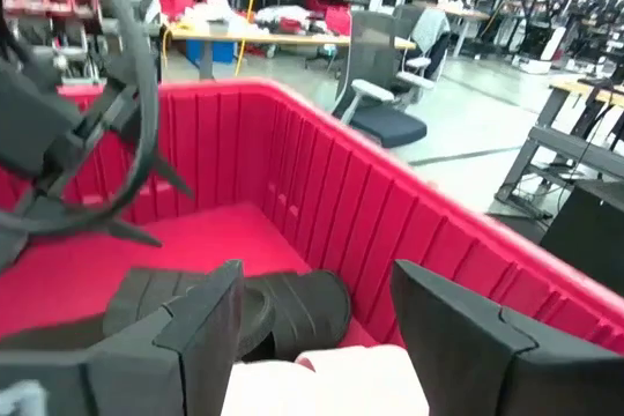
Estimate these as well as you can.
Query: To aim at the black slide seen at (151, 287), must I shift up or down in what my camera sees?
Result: down
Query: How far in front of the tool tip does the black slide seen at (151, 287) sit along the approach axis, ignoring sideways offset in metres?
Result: 0.195
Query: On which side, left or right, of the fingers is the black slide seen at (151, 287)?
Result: left
